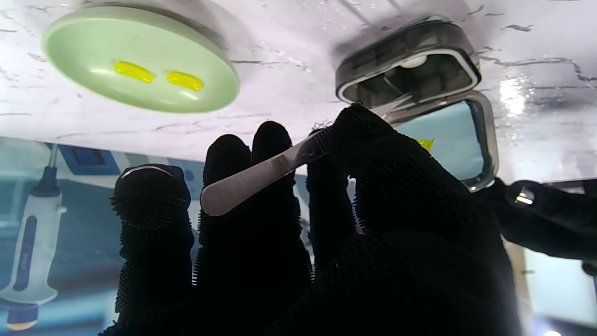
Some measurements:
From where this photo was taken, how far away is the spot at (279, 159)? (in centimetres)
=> 10.5 centimetres
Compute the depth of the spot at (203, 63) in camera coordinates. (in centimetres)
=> 15.9 centimetres
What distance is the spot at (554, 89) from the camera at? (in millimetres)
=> 189 millimetres
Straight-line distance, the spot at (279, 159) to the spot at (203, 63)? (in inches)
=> 3.8 inches
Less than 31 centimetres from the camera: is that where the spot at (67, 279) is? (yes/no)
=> no
